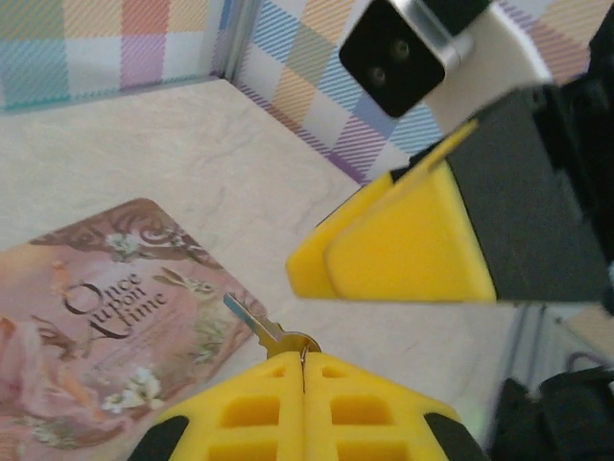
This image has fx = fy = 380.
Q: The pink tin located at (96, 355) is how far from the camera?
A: roughly 26.4 cm
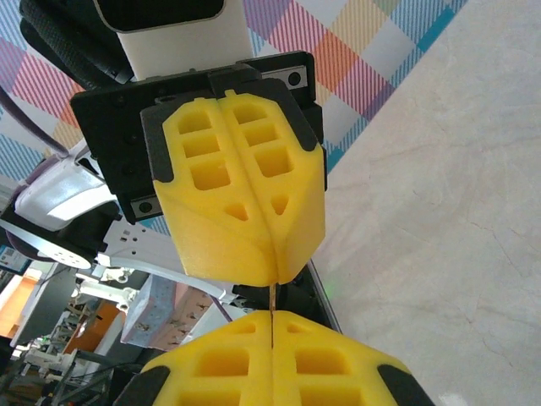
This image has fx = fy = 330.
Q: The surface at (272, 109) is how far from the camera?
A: roughly 10.9 cm
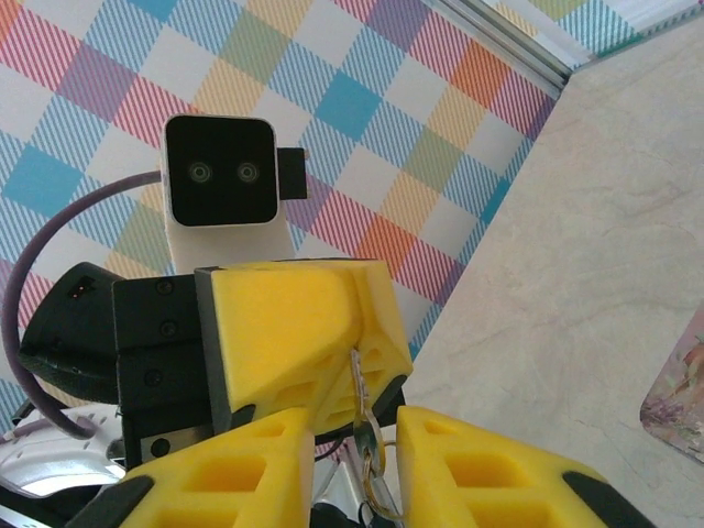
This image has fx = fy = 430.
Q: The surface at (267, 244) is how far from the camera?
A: roughly 18.0 cm
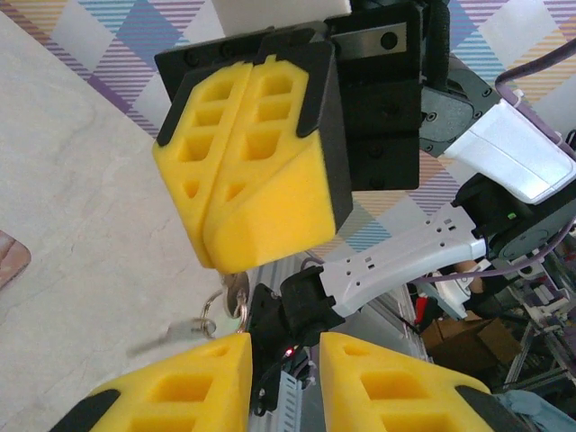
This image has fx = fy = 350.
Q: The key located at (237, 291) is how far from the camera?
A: roughly 55.7 cm
